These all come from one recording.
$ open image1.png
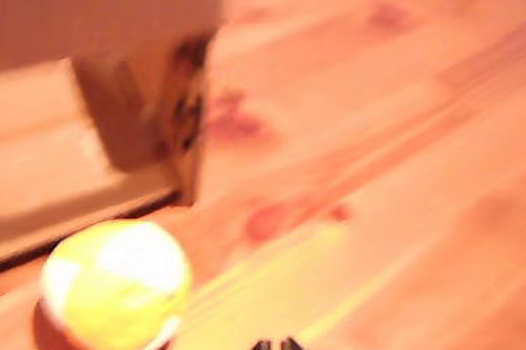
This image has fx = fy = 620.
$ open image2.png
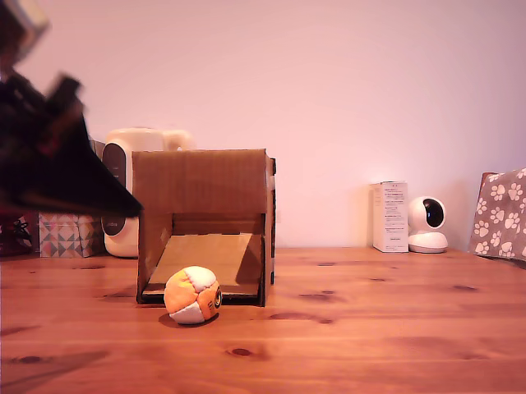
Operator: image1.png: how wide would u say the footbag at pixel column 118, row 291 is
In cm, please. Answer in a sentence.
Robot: The footbag at pixel column 118, row 291 is roughly 5.3 cm across.
